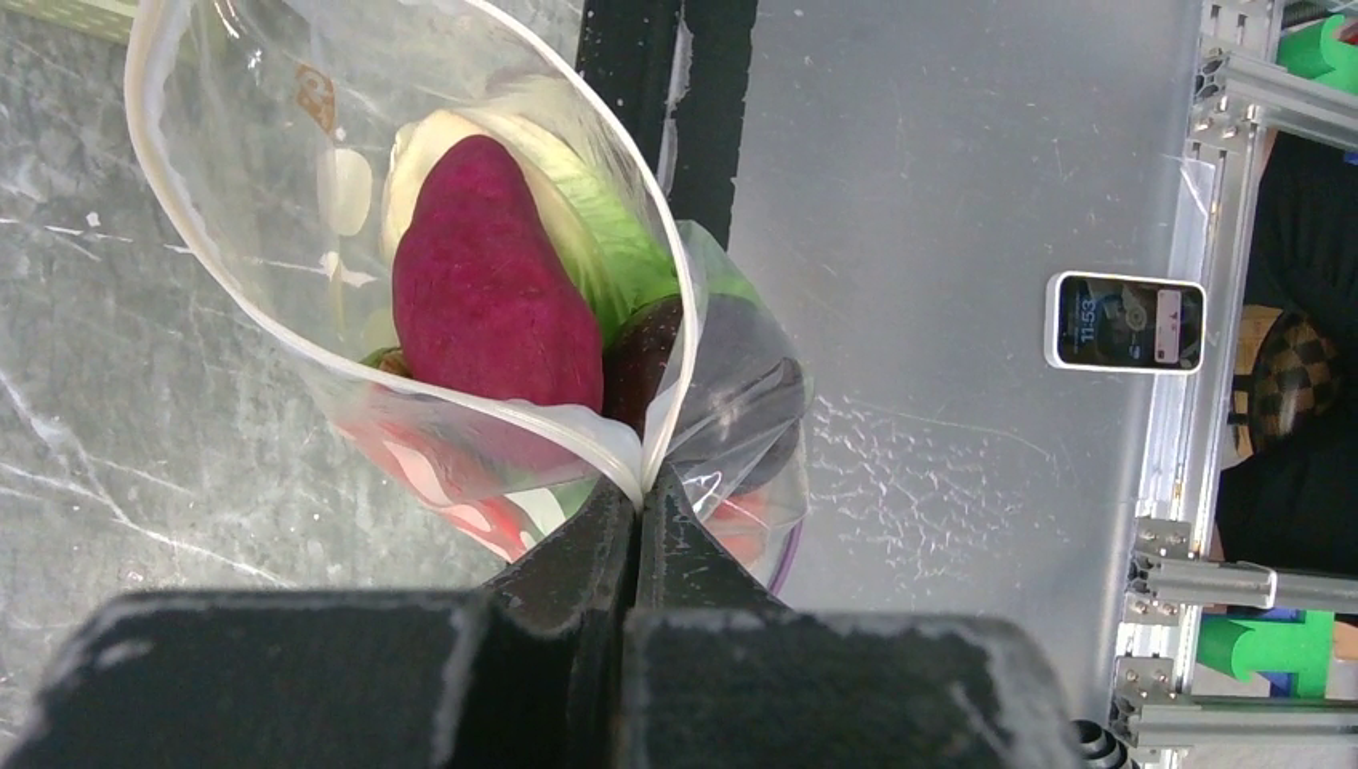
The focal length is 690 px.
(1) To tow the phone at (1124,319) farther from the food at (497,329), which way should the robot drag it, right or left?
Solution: Right
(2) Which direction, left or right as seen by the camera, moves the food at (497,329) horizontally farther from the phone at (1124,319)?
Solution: Left
